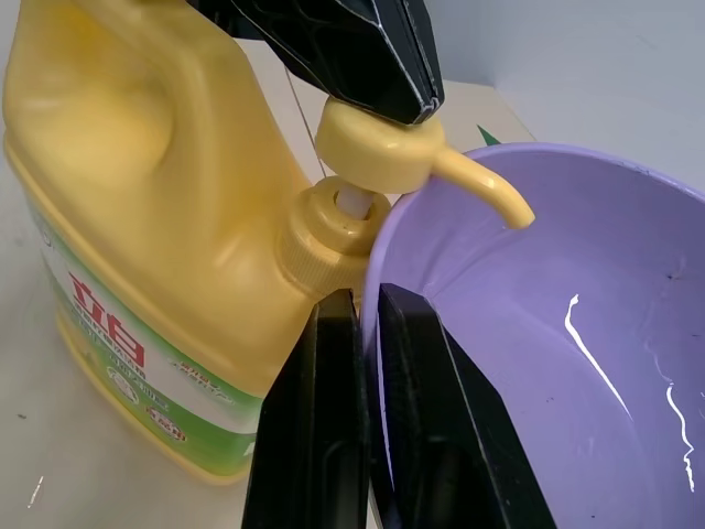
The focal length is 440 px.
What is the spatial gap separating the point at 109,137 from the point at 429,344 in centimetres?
11.9

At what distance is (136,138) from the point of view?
0.132m

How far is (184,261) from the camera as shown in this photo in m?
0.117

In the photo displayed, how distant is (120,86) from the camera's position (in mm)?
136

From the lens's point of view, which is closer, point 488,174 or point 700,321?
point 488,174

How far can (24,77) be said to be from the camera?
0.137m

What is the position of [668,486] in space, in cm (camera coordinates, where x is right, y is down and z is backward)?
(9.6, 6.7, -12.9)

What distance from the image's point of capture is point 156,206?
12.1cm

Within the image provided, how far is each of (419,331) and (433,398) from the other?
13mm

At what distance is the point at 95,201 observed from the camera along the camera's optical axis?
125 mm

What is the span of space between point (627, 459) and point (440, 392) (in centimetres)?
10.8

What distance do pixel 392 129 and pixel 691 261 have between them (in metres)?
0.105

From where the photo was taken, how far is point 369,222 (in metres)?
0.112

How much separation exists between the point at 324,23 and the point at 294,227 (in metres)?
0.049

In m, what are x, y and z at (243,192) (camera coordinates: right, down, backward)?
(-0.029, -0.020, -0.123)

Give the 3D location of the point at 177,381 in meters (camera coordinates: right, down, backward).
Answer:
(-0.056, 0.039, -0.143)

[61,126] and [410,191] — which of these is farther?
[61,126]

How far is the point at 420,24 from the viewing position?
3.44 inches

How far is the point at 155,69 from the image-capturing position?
0.118 metres

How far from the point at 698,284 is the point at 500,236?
0.061m

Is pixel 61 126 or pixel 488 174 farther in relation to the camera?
pixel 61 126
